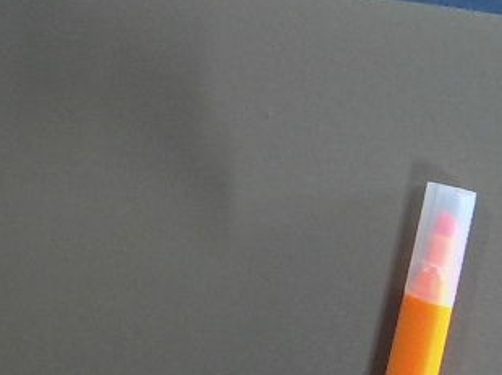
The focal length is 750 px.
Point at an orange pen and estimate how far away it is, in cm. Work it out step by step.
Position in the image: (420, 338)
Edge pixels: (397, 326), (446, 337)
Span in pixels = √((446 - 397)² + (337 - 326)²) = 50 px
Real span ≈ 1.5 cm
Distance from the camera = focal length × real span / span in pixels = 750 × 1.5 / 50 = 22.5 cm
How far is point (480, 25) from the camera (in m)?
0.24
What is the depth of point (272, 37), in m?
0.23
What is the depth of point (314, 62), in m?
0.23
